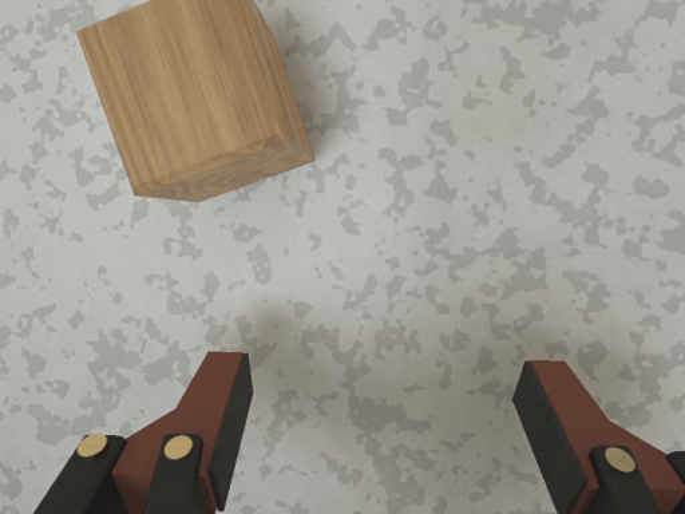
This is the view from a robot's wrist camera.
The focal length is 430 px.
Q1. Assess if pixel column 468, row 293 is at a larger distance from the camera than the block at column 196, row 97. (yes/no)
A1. yes

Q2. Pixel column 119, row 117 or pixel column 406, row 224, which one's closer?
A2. Pixel column 119, row 117 is closer.

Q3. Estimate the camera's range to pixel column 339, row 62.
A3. I'd say 116 millimeters.

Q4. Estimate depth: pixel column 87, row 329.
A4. Around 129 millimeters.

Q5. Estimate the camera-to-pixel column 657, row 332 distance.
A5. 114 millimeters from the camera.

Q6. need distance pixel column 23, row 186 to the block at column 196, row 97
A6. Approximately 78 millimeters.

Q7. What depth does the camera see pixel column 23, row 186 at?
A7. I'd say 127 millimeters.

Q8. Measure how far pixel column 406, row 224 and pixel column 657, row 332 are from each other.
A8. 73 millimeters or so.

